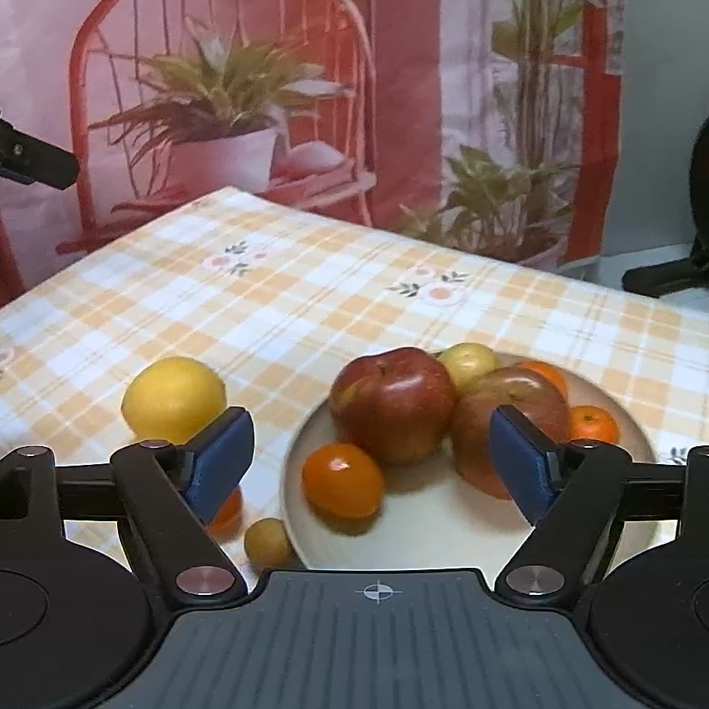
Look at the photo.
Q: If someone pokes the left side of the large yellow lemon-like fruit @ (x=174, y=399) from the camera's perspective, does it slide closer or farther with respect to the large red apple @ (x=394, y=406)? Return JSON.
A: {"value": "closer"}
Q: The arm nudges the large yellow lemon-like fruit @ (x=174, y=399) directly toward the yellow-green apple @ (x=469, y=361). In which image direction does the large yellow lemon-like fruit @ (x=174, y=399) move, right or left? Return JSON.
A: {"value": "right"}
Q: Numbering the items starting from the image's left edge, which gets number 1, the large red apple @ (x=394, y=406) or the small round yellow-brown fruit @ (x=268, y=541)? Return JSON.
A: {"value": "the small round yellow-brown fruit"}
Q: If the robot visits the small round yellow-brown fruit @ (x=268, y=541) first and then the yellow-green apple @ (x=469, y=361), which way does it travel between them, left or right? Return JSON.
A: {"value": "right"}
